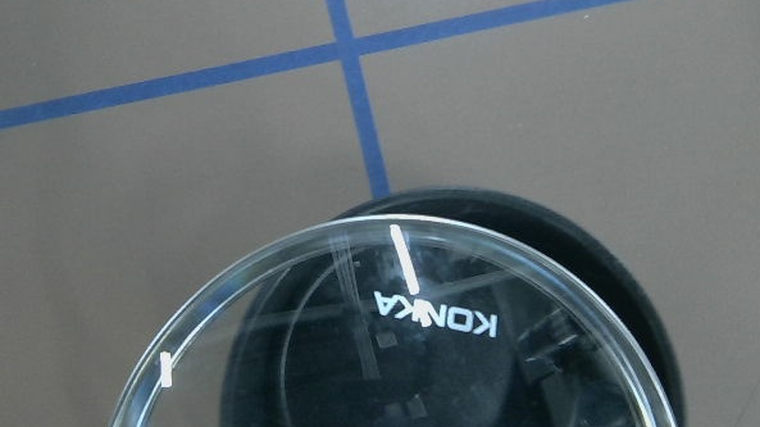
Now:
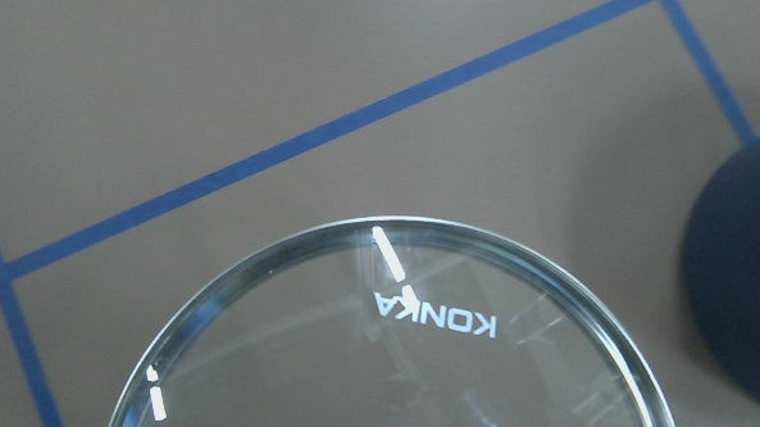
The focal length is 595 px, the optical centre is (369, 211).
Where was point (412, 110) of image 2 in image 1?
[57, 119]
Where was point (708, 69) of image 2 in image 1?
[369, 142]
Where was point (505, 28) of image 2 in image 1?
[176, 55]
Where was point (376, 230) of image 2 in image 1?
moved
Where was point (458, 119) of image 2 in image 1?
[101, 138]
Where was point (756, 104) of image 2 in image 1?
[408, 188]
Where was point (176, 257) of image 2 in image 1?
out of view
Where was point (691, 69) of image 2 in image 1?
[352, 139]
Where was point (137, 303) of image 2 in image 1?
out of view
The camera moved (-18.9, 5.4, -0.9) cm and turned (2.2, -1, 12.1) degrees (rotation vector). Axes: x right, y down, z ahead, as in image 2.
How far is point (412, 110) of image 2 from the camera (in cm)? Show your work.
Same point in image 1: (57, 119)
Lens distortion: small
With the camera's turn undone = (57, 119) rotated by (-2.2, 1, -12.1) degrees = (61, 208)
Shift in x = 61 - 412 = -351 px
Pixels from centre = 61 - 369 = -308 px
Depth = (focal length * move right - pixels from centre * move ahead) / shift = (595 * (-18.9) - (-308) * (-0.9)) / (-351) = (-11245.5 - 277.2) / (-351) = -11522.7 / (-351) = 32.8 cm
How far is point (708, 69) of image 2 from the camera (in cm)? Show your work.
Same point in image 1: (369, 142)
Lens distortion: small
With the camera's turn undone = (369, 142) rotated by (-2.2, 1, -12.1) degrees = (367, 165)
Shift in x = 367 - 708 = -341 px
Pixels from centre = 367 - 369 = -2 px
Depth = (focal length * move right - pixels from centre * move ahead) / shift = (595 * (-18.9) - (-2) * (-0.9)) / (-341) = (-11245.5 - 1.8) / (-341) = -11247.3 / (-341) = 33.0 cm
